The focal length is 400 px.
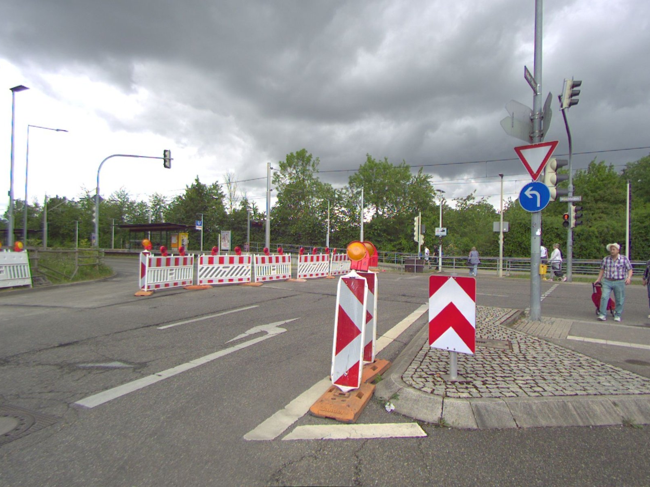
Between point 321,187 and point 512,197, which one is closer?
point 512,197

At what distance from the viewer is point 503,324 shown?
6.80 metres

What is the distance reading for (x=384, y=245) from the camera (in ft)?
130

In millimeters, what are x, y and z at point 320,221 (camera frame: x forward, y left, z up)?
(43437, 529, 2255)

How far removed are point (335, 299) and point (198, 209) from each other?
53848mm

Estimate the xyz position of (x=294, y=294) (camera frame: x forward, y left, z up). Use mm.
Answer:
(11336, 871, -1383)

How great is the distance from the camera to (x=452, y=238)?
127ft

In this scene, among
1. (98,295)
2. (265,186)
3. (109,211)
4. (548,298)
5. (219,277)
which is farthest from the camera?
(109,211)

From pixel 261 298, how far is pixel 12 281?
276 inches

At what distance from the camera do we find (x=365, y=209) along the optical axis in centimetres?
4378

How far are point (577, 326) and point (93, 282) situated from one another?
542 inches

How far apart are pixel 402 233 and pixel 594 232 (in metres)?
15.6

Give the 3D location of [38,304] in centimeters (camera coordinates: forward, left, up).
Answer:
(836, 612, -126)

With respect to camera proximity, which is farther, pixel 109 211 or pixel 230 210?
pixel 109 211

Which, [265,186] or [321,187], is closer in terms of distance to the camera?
[265,186]

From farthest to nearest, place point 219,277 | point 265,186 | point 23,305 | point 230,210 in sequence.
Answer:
1. point 230,210
2. point 265,186
3. point 219,277
4. point 23,305

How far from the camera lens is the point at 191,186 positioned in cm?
5399

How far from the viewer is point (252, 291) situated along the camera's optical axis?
11.9 meters

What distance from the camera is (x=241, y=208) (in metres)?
49.6

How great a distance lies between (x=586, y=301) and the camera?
10.9 m

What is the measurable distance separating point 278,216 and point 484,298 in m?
37.4

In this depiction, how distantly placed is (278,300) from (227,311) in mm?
1996

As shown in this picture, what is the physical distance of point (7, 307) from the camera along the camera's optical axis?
316 inches
